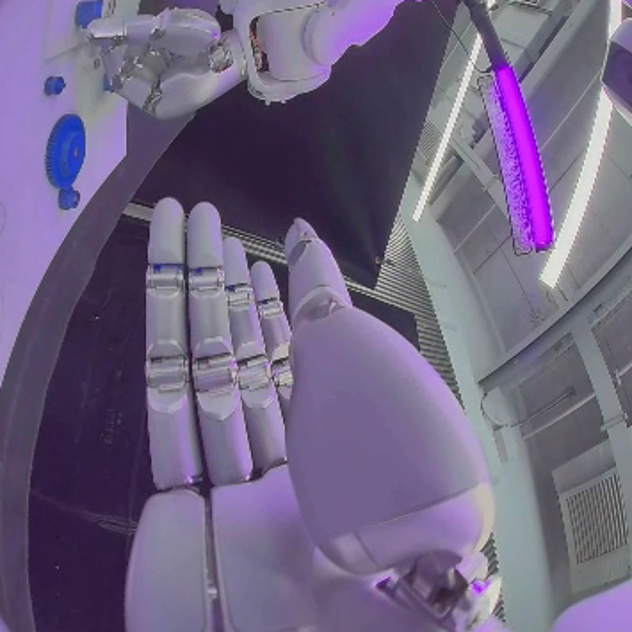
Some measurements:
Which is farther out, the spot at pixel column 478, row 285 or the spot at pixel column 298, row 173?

The spot at pixel column 478, row 285.

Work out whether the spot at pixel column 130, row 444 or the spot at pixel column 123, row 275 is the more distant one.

The spot at pixel column 123, row 275.

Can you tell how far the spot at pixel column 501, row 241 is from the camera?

2.29 m.

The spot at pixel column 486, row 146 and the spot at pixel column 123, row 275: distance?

3.69 m.

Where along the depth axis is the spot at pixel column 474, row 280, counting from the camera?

2.59 m.

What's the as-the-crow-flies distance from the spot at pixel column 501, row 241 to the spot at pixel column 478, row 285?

0.53 m.

